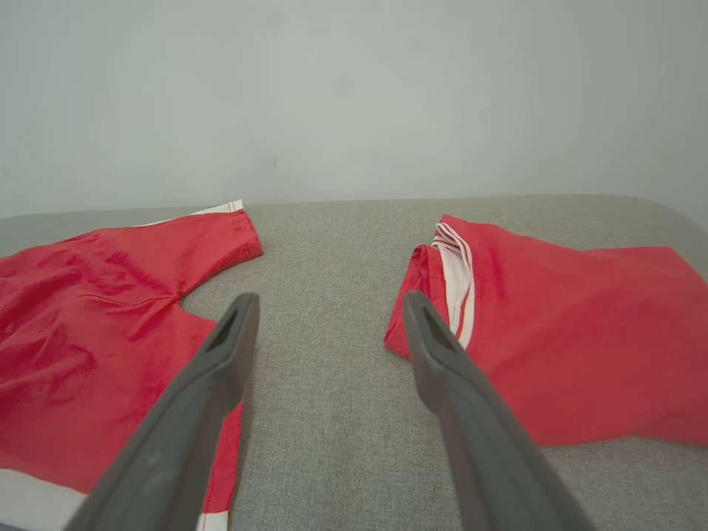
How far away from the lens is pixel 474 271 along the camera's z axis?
0.900 feet

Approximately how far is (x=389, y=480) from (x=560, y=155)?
537 mm

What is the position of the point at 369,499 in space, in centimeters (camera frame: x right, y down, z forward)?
(0.8, 12.3, 18.9)

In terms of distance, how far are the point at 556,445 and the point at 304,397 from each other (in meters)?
0.145

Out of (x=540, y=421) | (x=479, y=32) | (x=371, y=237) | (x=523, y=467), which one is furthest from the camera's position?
(x=479, y=32)

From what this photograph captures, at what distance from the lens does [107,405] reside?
9.20 inches

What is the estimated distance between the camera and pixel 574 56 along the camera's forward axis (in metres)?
0.471

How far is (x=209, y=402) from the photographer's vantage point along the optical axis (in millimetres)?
75

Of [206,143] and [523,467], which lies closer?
[523,467]

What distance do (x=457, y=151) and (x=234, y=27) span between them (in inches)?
14.40

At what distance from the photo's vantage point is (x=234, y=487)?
0.643 feet

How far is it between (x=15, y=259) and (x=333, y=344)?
1.057 feet

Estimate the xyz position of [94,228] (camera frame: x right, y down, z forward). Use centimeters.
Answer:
(-33.7, -4.8, 45.5)

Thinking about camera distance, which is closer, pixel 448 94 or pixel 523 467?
pixel 523 467

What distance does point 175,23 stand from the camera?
0.494m

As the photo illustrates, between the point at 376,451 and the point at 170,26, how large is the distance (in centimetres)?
59.7

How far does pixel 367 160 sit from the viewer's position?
58.5 centimetres

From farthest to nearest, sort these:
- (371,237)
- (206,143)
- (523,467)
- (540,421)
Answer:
(206,143) > (371,237) > (540,421) > (523,467)

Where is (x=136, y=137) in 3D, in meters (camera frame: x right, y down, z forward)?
(-0.371, -0.218, 0.601)

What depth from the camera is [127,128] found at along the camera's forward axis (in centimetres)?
59.3

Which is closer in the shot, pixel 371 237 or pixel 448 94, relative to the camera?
pixel 371 237

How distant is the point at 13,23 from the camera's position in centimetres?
50.9

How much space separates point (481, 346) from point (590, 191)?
488 millimetres
